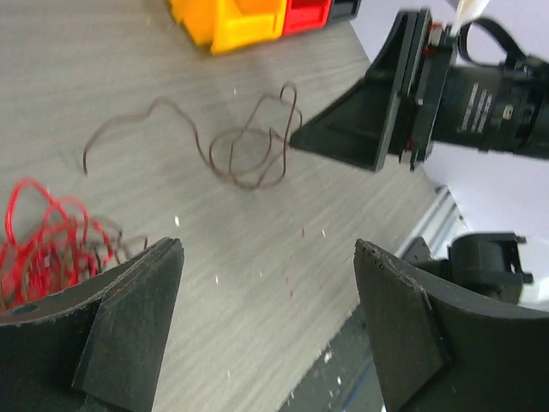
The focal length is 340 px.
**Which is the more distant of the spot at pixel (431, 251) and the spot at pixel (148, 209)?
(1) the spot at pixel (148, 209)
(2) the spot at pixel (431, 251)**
(2) the spot at pixel (431, 251)

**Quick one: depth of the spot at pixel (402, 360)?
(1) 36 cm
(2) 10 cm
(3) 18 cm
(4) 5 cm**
(2) 10 cm

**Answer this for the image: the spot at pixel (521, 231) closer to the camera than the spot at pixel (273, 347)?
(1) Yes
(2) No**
(2) No

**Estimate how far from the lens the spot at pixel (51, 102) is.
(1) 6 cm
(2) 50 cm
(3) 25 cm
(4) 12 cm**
(3) 25 cm

